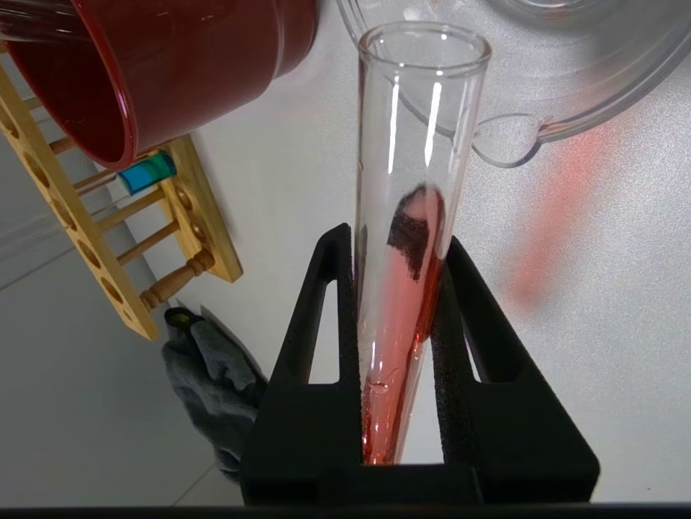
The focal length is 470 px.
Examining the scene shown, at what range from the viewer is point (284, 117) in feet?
0.759

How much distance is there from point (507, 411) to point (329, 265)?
0.058 metres

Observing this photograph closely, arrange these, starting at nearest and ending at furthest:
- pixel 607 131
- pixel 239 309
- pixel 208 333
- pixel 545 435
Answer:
pixel 545 435 → pixel 607 131 → pixel 239 309 → pixel 208 333

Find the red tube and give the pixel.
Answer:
(408, 238)

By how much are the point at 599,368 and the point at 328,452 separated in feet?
0.531

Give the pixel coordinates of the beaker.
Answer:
(614,93)

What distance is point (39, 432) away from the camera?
519 mm

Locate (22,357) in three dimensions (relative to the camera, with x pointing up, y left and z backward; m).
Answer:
(-0.102, 0.335, -0.482)

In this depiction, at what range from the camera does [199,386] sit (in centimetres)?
49.3

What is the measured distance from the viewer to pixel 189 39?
0.139m

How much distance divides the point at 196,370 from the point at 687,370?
0.444m

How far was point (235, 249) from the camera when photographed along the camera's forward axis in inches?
14.13

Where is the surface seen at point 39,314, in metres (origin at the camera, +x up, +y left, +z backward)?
(-0.057, 0.318, -0.482)

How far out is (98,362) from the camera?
0.548 metres

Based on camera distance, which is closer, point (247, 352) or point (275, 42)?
point (275, 42)

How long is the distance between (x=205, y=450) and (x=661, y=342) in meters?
0.710

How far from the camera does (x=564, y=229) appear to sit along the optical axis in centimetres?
16.5

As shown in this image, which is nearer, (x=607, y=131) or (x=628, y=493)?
(x=607, y=131)

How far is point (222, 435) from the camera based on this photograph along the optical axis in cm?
48.5
